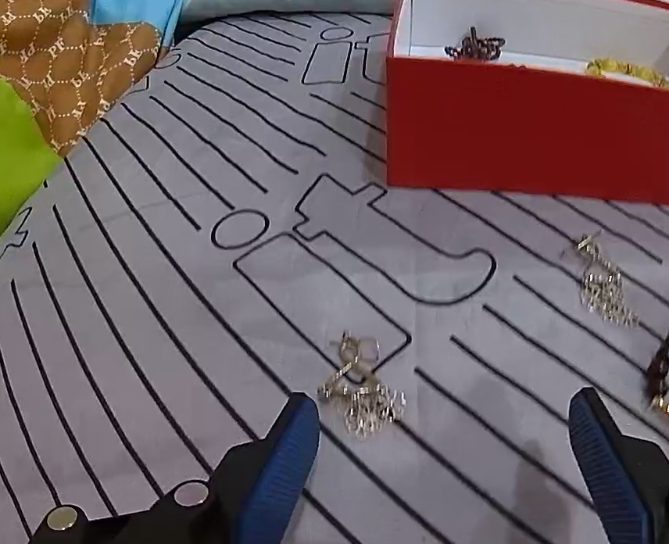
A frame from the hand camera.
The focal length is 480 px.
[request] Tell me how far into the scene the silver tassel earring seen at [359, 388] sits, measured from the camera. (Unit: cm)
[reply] 15.6 cm
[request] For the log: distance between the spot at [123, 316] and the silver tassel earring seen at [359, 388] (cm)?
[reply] 10.2 cm
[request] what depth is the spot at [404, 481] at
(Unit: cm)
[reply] 13.4 cm
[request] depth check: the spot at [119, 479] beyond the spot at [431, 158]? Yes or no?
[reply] no
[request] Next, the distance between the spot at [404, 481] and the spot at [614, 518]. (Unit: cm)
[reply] 7.1 cm
